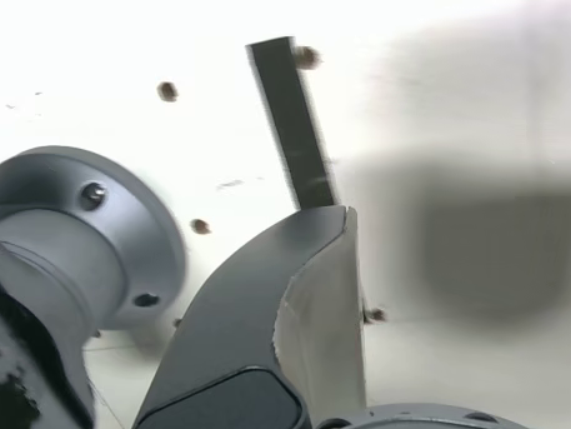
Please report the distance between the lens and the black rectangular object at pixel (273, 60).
200 millimeters
